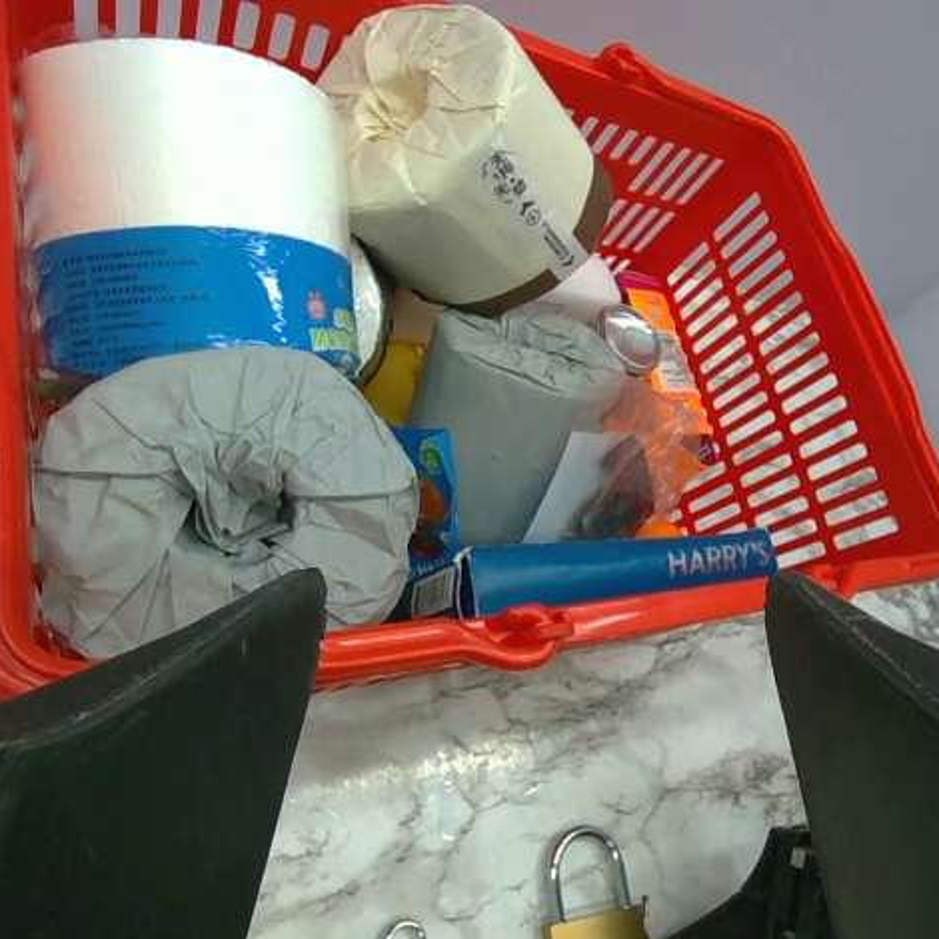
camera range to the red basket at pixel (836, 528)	48.1 cm
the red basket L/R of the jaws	right
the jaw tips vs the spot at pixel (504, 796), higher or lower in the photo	higher
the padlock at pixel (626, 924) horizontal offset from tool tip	3.6 cm to the right
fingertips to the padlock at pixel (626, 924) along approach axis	1.8 cm
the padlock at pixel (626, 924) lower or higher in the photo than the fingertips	lower
